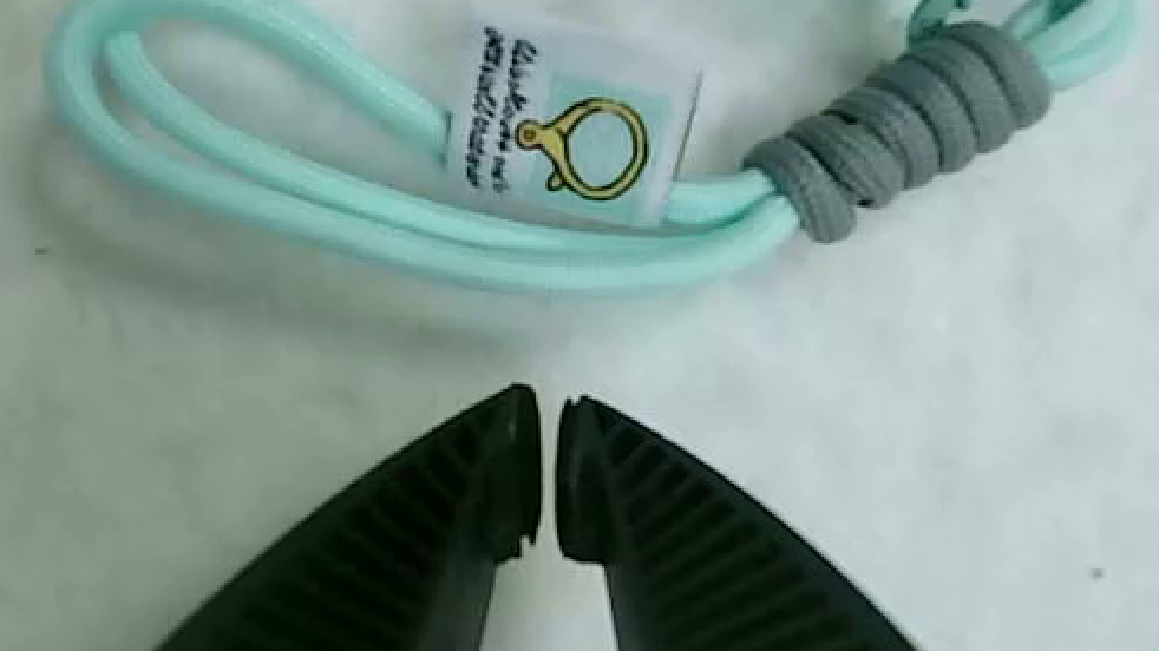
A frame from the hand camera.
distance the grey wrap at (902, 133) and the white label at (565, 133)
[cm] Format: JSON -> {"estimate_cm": 4.5}
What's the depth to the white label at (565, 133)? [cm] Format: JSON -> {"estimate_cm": 14.4}
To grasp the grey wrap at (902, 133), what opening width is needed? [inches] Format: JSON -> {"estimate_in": 0.6}
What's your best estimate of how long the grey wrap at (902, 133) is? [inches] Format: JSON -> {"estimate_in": 1.4}
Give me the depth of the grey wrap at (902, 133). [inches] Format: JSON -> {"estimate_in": 5.6}
